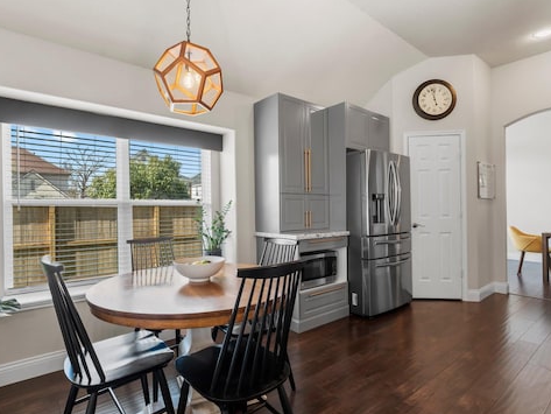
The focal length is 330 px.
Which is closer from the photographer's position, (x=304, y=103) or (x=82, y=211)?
(x=82, y=211)

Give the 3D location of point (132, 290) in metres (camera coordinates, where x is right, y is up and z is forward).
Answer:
(-0.79, -0.46, 1.72)

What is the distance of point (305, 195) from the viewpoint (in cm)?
360

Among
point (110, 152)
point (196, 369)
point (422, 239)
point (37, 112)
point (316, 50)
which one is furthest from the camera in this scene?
point (422, 239)

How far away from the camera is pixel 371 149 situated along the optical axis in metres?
3.83

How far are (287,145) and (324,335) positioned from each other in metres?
1.91

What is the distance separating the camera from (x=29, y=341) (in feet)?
7.34

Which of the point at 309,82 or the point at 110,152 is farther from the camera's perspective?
the point at 309,82

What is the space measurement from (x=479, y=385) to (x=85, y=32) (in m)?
3.75

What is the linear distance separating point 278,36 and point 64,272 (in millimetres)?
2907

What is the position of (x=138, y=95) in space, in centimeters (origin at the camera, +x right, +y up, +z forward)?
(-121, 98, 277)

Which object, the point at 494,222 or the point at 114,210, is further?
the point at 494,222

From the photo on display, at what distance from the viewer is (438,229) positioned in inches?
175

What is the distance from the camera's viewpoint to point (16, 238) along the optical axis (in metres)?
2.38

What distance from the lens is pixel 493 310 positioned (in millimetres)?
3947

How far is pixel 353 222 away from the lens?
3761 millimetres

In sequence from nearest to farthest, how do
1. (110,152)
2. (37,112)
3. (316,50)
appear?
(37,112), (110,152), (316,50)

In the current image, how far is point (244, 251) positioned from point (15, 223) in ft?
6.68

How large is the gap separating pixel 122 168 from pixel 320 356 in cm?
239

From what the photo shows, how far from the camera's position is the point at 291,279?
154 cm

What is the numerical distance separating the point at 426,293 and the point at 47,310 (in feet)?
13.9

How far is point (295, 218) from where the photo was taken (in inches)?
137

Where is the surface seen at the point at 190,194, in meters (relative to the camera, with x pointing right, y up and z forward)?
(-0.92, 0.14, 3.43)
